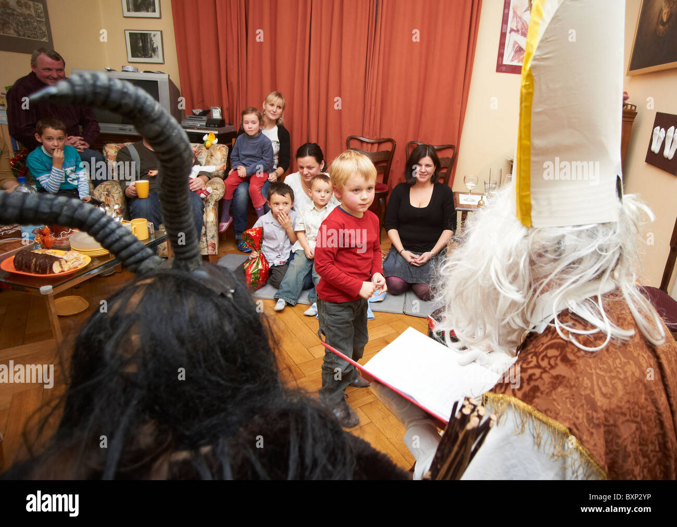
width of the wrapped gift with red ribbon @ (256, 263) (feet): 0.4
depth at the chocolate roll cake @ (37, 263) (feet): 5.9
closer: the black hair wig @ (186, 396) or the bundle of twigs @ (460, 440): black hair wig
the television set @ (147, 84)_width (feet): 1.9
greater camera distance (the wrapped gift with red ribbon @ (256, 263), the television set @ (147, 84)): television set
